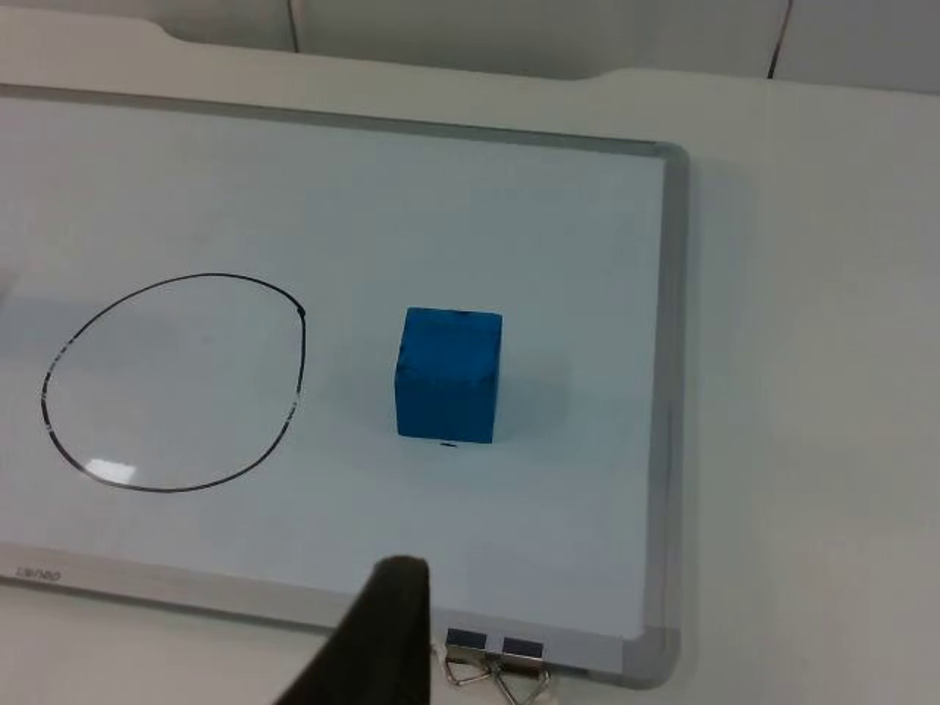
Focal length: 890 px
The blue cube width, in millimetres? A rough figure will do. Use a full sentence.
The real-world width of the blue cube is close to 51 mm.
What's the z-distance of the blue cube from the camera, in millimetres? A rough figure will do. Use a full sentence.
Looking through the camera, the blue cube is about 432 mm away.
